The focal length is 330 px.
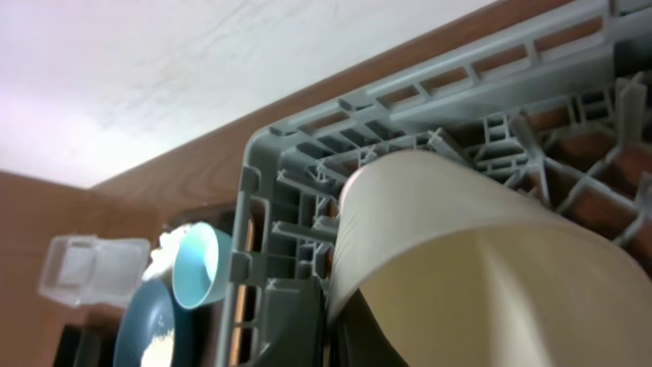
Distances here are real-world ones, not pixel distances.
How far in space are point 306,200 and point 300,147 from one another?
69 millimetres

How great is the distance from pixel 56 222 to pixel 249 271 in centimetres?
108.2

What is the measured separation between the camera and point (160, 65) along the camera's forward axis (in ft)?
1.537

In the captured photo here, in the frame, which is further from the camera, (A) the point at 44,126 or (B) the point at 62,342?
(B) the point at 62,342

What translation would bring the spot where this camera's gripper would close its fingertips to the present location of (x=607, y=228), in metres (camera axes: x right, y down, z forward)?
(0.192, -0.003, 0.126)

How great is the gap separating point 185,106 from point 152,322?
386 mm

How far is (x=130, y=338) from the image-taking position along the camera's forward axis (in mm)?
570

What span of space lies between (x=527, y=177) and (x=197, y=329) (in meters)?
0.482

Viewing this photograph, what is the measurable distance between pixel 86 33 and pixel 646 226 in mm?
587

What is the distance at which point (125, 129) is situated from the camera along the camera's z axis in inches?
26.29

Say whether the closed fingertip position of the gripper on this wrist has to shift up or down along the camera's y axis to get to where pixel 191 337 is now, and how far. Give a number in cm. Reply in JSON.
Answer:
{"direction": "down", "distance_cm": 19.2}

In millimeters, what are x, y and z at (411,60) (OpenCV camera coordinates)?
(103, -142, 385)

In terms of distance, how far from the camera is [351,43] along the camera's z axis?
1.335 ft

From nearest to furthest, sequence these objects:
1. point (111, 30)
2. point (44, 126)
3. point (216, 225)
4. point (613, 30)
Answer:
point (613, 30)
point (111, 30)
point (216, 225)
point (44, 126)

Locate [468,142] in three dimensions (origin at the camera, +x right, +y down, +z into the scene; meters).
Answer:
(0.133, -0.036, 0.301)

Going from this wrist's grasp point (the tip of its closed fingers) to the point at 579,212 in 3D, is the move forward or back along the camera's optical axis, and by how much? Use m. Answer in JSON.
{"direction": "forward", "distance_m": 0.139}

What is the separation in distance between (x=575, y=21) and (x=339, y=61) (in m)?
0.284

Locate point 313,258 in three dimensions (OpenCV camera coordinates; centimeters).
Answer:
(-1.1, 8.9, 38.7)

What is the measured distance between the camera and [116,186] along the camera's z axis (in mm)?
946

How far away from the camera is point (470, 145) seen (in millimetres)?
299

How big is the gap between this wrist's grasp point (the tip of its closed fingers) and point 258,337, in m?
0.281

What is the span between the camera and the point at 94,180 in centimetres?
104.2

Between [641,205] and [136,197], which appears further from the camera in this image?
[136,197]

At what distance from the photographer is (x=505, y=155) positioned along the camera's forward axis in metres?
0.278

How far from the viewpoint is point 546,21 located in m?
0.201

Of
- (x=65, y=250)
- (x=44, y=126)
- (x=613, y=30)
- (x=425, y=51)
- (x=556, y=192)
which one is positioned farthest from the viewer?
(x=65, y=250)

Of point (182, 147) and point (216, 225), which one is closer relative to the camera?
point (216, 225)
